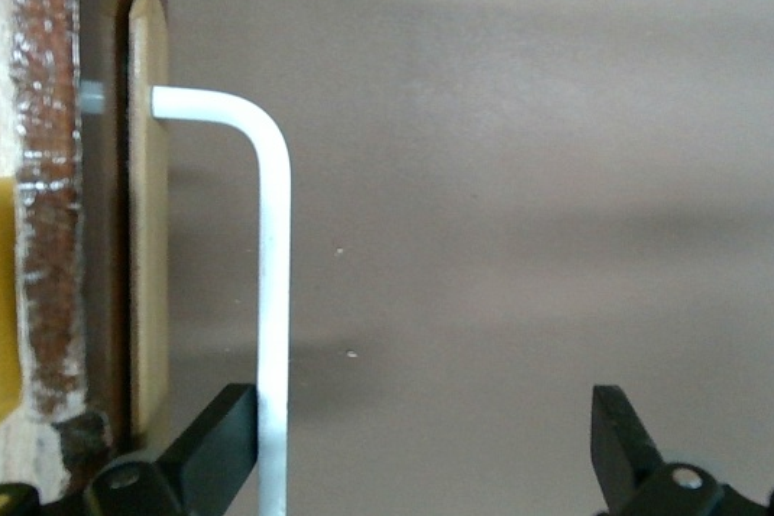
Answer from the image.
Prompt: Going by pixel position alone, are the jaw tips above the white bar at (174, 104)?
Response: no

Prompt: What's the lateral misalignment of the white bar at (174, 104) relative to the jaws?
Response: left: 0.058 m

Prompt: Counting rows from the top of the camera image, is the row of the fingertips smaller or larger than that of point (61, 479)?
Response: smaller

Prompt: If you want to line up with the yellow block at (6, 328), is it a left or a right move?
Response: left

